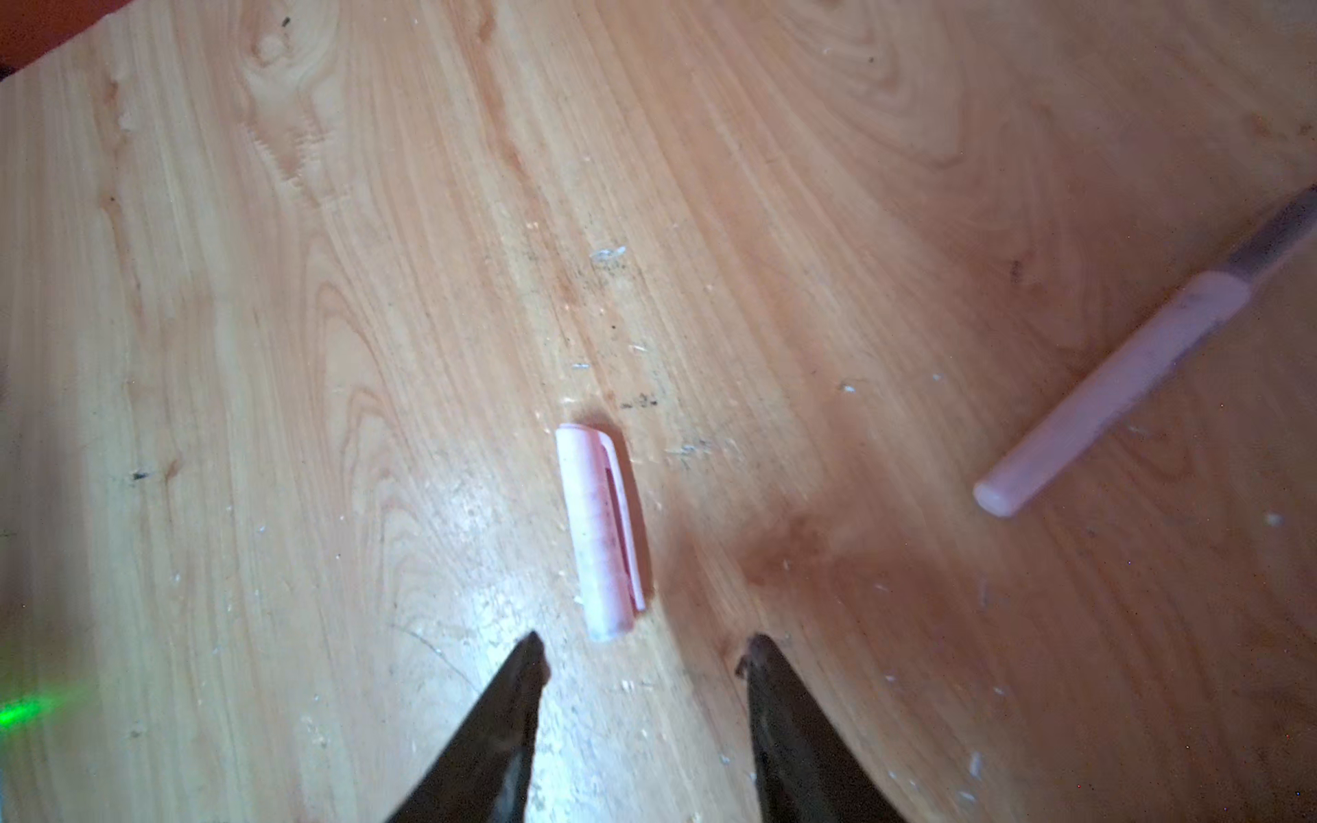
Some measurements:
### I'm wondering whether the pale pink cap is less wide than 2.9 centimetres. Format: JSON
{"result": true}

